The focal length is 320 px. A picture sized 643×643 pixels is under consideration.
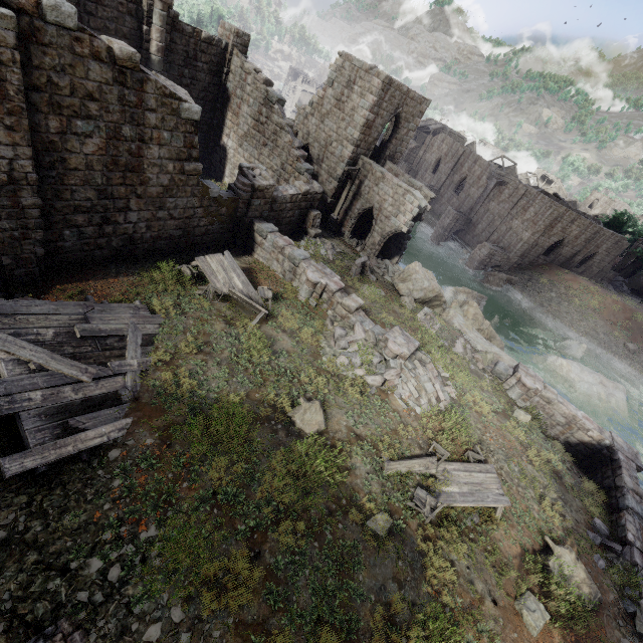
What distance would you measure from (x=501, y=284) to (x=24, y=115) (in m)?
41.1

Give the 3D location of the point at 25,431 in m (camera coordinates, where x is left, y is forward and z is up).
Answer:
(5.84, 6.35, -2.17)

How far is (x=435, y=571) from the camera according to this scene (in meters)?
7.48

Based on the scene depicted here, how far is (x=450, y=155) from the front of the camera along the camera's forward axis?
171 ft

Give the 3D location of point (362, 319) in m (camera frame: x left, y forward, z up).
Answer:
(-1.78, 14.08, 0.07)

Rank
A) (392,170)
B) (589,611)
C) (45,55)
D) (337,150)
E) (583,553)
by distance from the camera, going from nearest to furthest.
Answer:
(45,55)
(589,611)
(583,553)
(337,150)
(392,170)

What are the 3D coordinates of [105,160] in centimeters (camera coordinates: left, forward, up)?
(656, 978, 491)

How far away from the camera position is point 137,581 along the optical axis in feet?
18.7

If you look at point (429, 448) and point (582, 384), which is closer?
point (429, 448)

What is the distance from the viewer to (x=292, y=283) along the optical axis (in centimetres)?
1554

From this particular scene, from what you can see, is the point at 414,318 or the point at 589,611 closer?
the point at 589,611

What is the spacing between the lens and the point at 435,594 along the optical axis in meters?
7.37

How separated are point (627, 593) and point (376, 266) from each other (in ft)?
59.5

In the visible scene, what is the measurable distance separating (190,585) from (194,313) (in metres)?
7.99

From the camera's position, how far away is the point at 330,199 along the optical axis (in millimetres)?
23531

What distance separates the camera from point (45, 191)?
9.16 meters

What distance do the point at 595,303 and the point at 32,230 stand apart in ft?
158

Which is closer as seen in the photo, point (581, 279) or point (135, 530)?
point (135, 530)

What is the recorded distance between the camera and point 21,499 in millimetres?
6074

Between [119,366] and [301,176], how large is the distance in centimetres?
1502

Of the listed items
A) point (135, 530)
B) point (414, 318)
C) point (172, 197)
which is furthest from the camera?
point (414, 318)

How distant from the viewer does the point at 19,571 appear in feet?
17.6

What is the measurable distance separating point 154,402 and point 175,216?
7912mm
